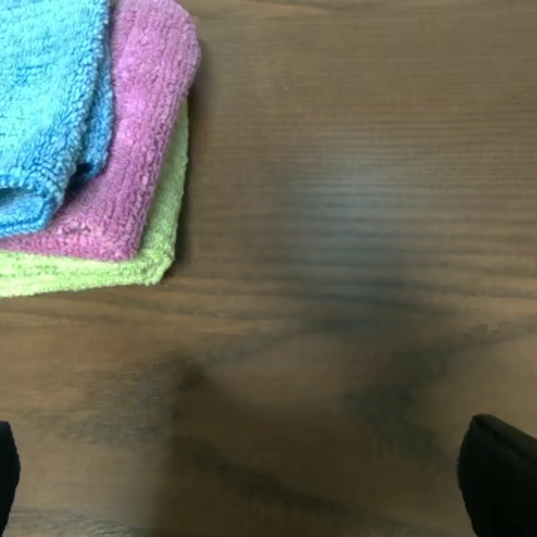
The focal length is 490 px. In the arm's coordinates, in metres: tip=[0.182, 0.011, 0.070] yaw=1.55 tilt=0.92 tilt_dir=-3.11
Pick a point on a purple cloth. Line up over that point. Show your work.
Purple cloth: at (94, 231)
Spot straight below the gripper: (243, 471)
Offset right in the image: about -0.051 m
Offset up in the image: about 0.075 m
Image right, in the arm's axes = (cos(yaw), sin(yaw)) = (cos(1.55), sin(1.55)) = (0.021, 1.000)
Image up, in the arm's axes = (-sin(yaw), cos(yaw)) = (-1.000, 0.021)
Move = offset right * image right + offset up * image up = -0.051 * (0.021, 1.000) + 0.075 * (-1.000, 0.021) = (-0.076, -0.049) m
Goal = tip + move = (0.182, 0.011) + (-0.076, -0.049) = (0.106, -0.038) m
Distance to move = sqrt((-0.076)^2 + (-0.049)^2) = 0.090 m
Lined up already (within 0.02 m)? 0.090 >= 0.02, so no
